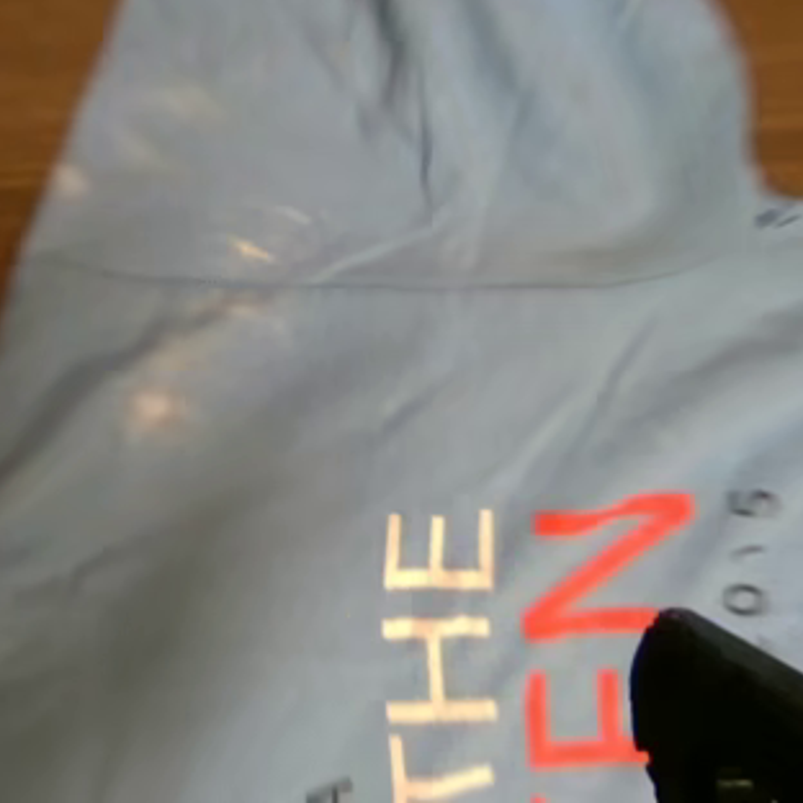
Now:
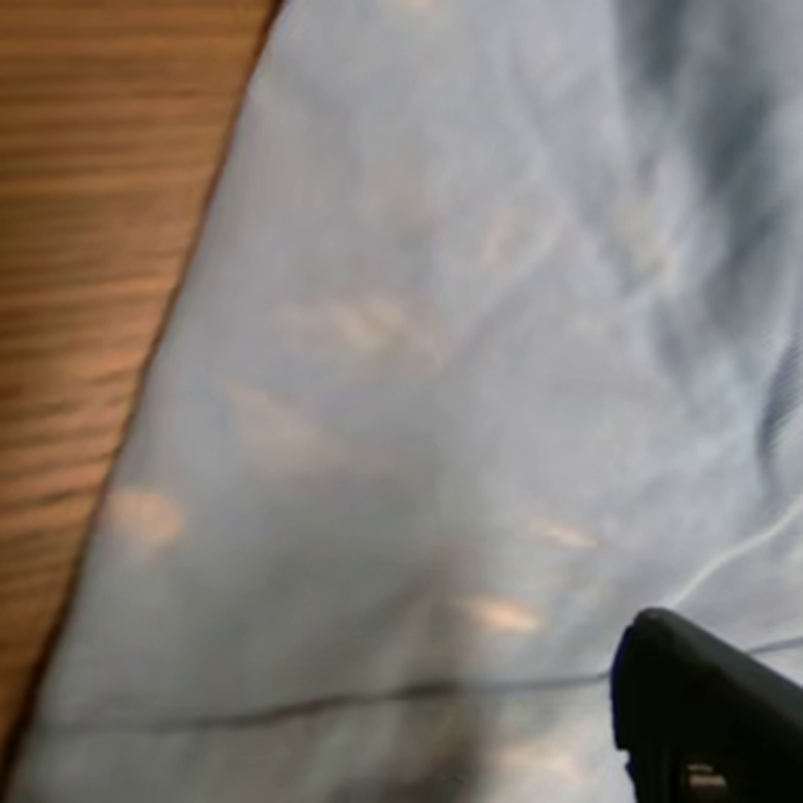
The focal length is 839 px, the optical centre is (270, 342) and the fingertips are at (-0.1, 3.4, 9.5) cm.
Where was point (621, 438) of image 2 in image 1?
[331, 169]
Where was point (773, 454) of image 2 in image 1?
[428, 184]
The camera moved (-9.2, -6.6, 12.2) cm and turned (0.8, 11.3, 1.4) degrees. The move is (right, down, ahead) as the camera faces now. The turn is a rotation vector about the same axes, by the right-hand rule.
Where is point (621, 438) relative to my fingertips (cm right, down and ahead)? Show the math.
Same point in image 1: (331, 169)
Lens distortion: small
With the camera's turn undone = (331, 169) rotated by (-0.8, -11.3, -1.4) degrees = (161, 181)
Parallax in x = 161 - 621 = -460 px
Pixels from centre = 161 - 270 = -109 px
Depth = (focal length × move right - pixels from centre × move ahead) / parallax = (839 × (-9.2) - (-109) × 12.2) / (-460) = (-7718.8 - (-1329.8)) / (-460) = -6389 / (-460) = 13.9 cm
Right of the camera = (x - centre x) × depth / focal length = (621 - 270) × 13.9 / 839 = 5.8 cm
Down from the camera = (y - centre y) × depth / focal length = (438 - 342) × 13.9 / 839 = 1.6 cm
Offset = (right, down, depth) - fingertips = (5.8, 1.6, 13.9) - (-0.1, 3.4, 9.5) = (5.9, -1.8, 4.4) cm
If I closed now, would that point be between the fingertips? no
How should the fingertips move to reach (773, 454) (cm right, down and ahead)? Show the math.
Same point in image 1: (428, 184)
Lens distortion: small
With the camera's turn undone = (428, 184) rotated by (-0.8, -11.3, -1.4) degrees = (257, 197)
Parallax in x = 257 - 773 = -516 px
Pixels from centre = 257 - 270 = -13 px
Depth = (focal length × move right - pixels from centre × move ahead) / parallax = (839 × (-9.2) - (-13) × 12.2) / (-516) = (-7718.8 - (-158.6)) / (-516) = -7560.2 / (-516) = 14.7 cm
Right of the camera = (x - centre x) × depth / focal length = (773 - 270) × 14.7 / 839 = 8.8 cm
Down from the camera = (y - centre y) × depth / focal length = (454 - 342) × 14.7 / 839 = 2.0 cm
Offset = (right, down, depth) - fingertips = (8.8, 2.0, 14.7) - (-0.1, 3.4, 9.5) = (8.9, -1.4, 5.2) cm
If I closed now, would that point be between the fingertips? no
